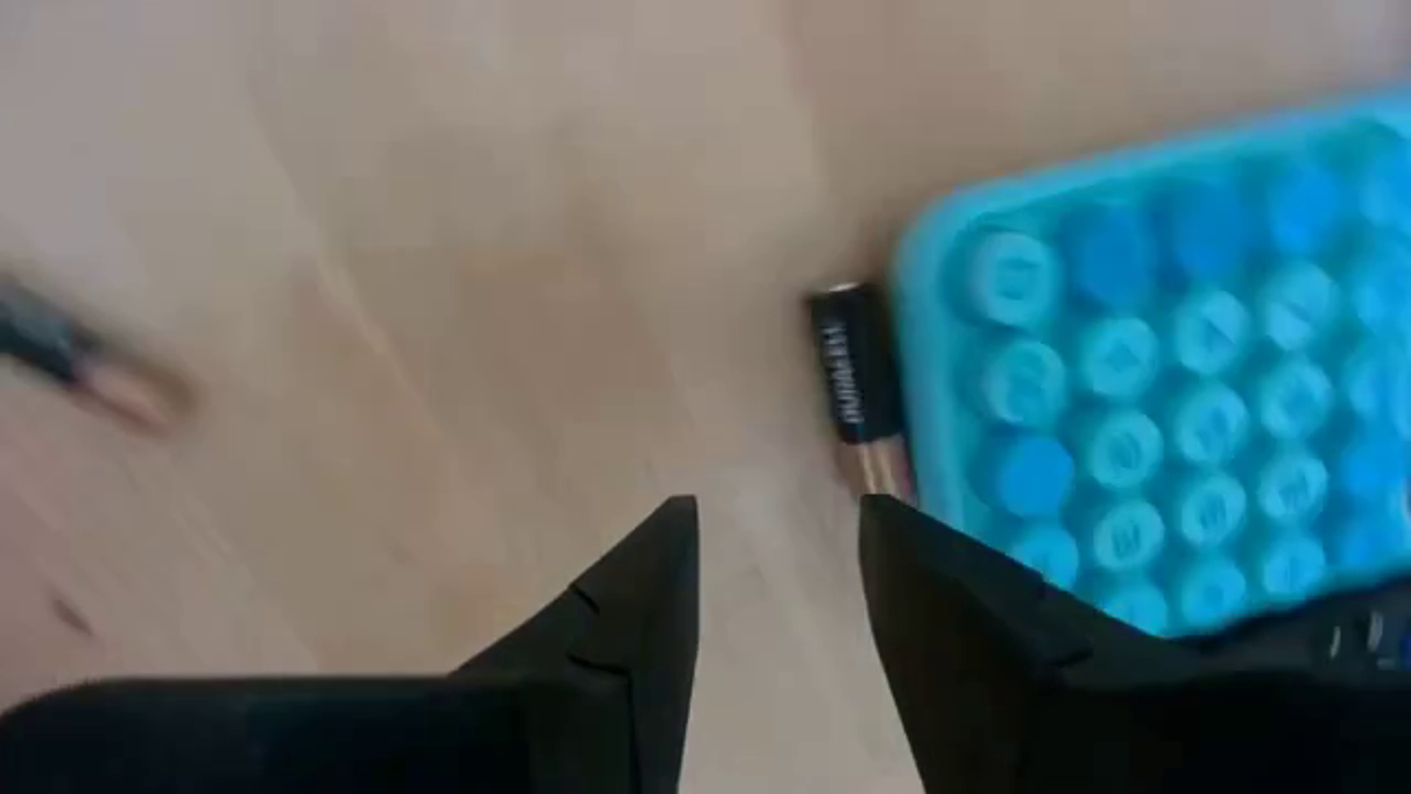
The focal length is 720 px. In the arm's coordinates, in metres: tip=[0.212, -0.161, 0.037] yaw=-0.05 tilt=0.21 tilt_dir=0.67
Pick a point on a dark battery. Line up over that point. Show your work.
Dark battery: at (854, 387)
Going straight down, the gripper lands at: (725, 444)
Gap right in the image ≈ 0.023 m
Gap up in the image ≈ 0.014 m
Image right, in the arm's axes = (cos(yaw), sin(yaw)) = (cos(-0.05), sin(-0.05)) = (0.999, -0.050)
Image up, in the arm's axes = (-sin(yaw), cos(yaw)) = (0.050, 0.999)
Move = gap right × image right + gap up × image up = 0.023 × (0.999, -0.050) + 0.014 × (0.050, 0.999) = (0.024, 0.013) m
Goal = tip + move = (0.212, -0.161) + (0.024, 0.013) = (0.236, -0.148) m
Length of the move = √(0.024² + 0.013²) = 0.027 m
Lined up to begin with (within 0.02 m)? 0.027 ≥ 0.02, so no
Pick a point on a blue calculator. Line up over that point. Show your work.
Blue calculator: at (1147, 398)
Going straight down, the gripper lands at: (725, 444)
Gap right in the image ≈ 0.075 m
Gap up in the image ≈ 0.014 m
Image right, in the arm's axes = (cos(yaw), sin(yaw)) = (cos(-0.05), sin(-0.05)) = (0.999, -0.050)
Image up, in the arm's axes = (-sin(yaw), cos(yaw)) = (0.050, 0.999)
Move = gap right × image right + gap up × image up = 0.075 × (0.999, -0.050) + 0.014 × (0.050, 0.999) = (0.076, 0.010) m
Goal = tip + move = (0.212, -0.161) + (0.076, 0.010) = (0.288, -0.151) m
Length of the move = √(0.076² + 0.010²) = 0.077 m
Lined up to begin with (within 0.02 m)? 0.077 ≥ 0.02, so no
